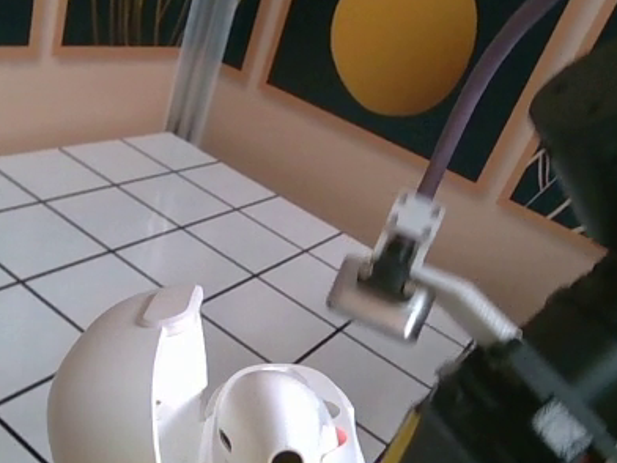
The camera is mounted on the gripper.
Q1. Which is further into the scene, the spot at pixel (44, 144) or the open charging case seen at (266, 446)?
A1. The spot at pixel (44, 144) is deeper.

Q2. How much distance separates the camera from the spot at pixel (422, 290) in mm?
A2. The depth is 254 mm.

Q3. What's the spatial distance between the open charging case seen at (266, 446) and the spot at pixel (598, 410) in mm?
A3. 206 mm or so.

Q4. Report the depth value at the spot at pixel (155, 59). I need it in mm.
A4. That's 824 mm.

Q5. Give the depth of the spot at pixel (598, 410) relative to the camera. I need it in mm.
A5. Estimated at 231 mm.

Q6. please estimate depth for the spot at pixel (594, 290)
I need it in mm.
A6. Maybe 254 mm.

